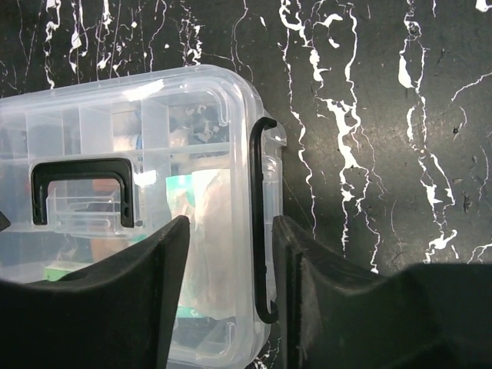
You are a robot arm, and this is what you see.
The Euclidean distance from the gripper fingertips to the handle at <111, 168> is 7.8 centimetres.
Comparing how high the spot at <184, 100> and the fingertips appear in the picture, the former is higher.
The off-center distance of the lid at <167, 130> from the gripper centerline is 3.4 centimetres left.
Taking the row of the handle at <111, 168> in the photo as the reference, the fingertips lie below it.
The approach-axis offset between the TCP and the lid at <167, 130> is 4.6 centimetres.
